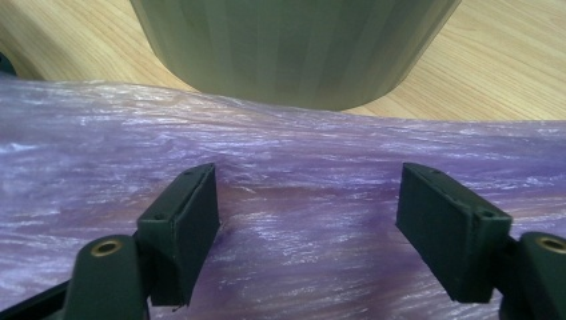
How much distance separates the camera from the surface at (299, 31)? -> 9.9 cm
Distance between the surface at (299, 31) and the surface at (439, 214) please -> 7.2 cm
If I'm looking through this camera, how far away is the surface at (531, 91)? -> 16.2 cm
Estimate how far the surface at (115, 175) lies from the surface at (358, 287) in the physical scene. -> 8.4 cm
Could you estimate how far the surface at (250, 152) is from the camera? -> 10.2 cm
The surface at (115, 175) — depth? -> 9.6 cm
